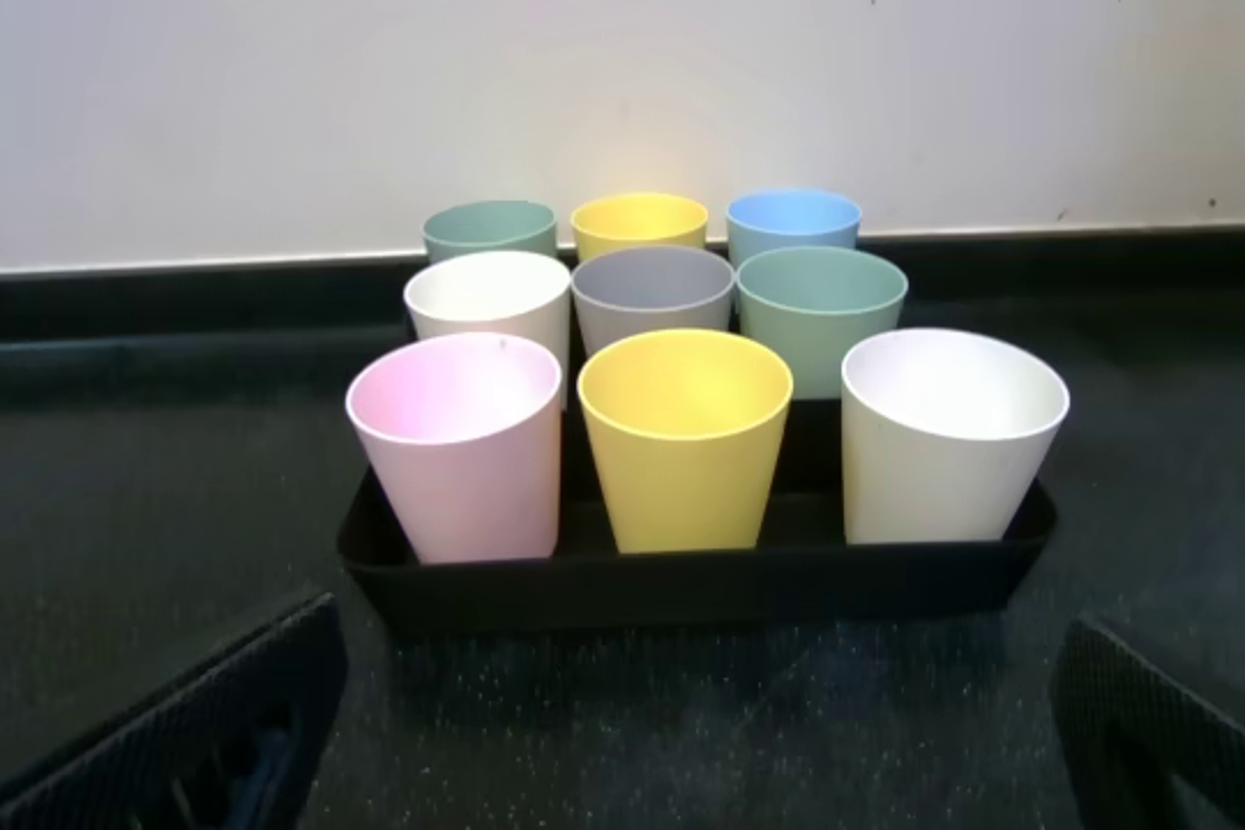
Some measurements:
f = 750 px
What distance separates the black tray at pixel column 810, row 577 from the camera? 266 millimeters
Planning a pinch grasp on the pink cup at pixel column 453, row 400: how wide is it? 65 millimeters
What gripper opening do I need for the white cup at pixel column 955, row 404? 68 millimeters
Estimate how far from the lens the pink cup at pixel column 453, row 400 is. 296 millimeters
